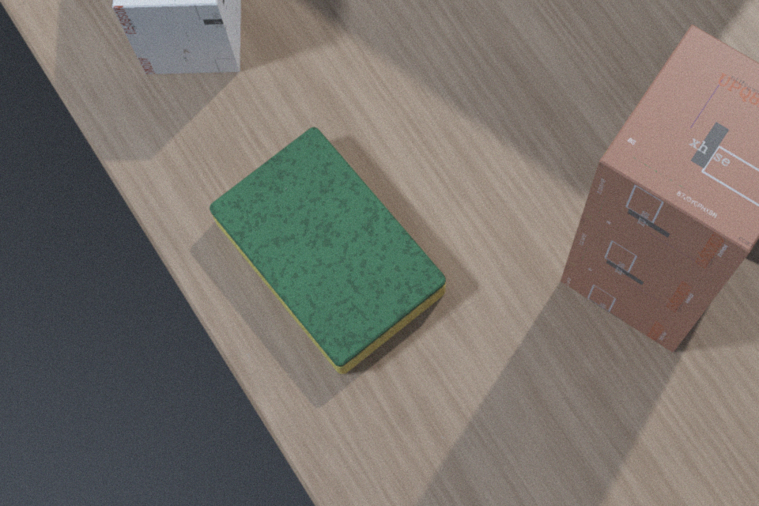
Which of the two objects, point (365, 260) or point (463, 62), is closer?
point (365, 260)

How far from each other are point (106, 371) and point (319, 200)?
3.100 feet

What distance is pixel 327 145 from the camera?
757mm

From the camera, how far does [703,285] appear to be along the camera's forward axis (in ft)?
2.06

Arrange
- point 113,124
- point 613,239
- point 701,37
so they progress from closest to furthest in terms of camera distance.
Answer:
point 701,37 → point 613,239 → point 113,124

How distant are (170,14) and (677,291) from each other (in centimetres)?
29.4

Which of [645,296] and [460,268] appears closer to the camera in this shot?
[645,296]

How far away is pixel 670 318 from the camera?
2.284 feet

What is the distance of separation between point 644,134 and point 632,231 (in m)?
0.06

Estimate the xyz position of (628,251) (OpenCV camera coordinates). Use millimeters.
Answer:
(115, -1, 647)

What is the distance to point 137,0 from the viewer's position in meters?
0.72

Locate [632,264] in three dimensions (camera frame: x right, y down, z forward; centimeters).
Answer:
(11.9, 0.5, 66.0)

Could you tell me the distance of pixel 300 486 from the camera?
5.209ft

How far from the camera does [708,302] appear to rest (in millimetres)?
642

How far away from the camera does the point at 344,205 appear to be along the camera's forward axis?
2.450ft

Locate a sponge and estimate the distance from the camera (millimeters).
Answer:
(328,249), 740 millimeters

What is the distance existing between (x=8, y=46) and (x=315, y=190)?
1116 mm

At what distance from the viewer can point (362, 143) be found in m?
0.78
